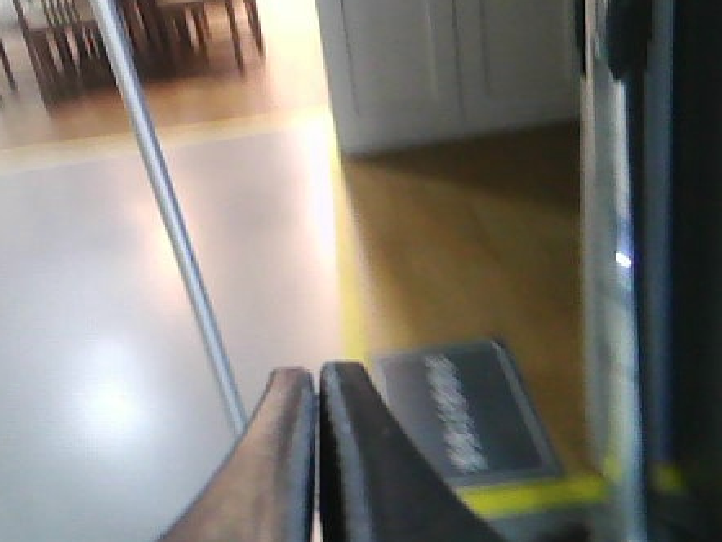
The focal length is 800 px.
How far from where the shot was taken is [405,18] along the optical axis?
112.10 inches

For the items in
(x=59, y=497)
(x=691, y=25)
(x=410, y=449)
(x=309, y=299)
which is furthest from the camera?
(x=309, y=299)

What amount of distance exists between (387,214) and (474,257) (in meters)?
0.406

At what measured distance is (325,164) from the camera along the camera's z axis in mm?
2928

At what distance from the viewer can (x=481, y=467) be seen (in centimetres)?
149.9

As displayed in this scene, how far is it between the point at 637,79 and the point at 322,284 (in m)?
1.348

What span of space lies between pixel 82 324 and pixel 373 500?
7.109 ft

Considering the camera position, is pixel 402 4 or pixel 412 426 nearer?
pixel 412 426

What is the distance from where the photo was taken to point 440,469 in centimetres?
150.4

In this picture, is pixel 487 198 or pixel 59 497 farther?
pixel 487 198

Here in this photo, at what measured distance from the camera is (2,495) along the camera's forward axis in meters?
1.568

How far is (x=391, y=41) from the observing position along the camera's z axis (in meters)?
2.894

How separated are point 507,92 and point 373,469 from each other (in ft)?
9.927

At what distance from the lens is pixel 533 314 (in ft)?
6.251

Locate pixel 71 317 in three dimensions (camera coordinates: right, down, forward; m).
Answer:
(-0.787, 0.127, 2.160)

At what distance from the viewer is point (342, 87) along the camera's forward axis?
9.778 feet

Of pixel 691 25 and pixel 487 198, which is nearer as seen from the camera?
pixel 691 25

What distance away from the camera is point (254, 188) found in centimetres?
281.3

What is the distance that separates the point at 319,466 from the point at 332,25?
289.6cm

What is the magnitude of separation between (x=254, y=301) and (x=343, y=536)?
6.734 feet

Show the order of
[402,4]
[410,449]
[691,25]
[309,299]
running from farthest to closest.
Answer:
1. [402,4]
2. [309,299]
3. [691,25]
4. [410,449]

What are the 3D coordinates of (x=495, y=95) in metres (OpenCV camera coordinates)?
(0.497, -0.652, 2.991)

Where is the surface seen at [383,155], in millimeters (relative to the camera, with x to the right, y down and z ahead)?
(80, -428, 2984)
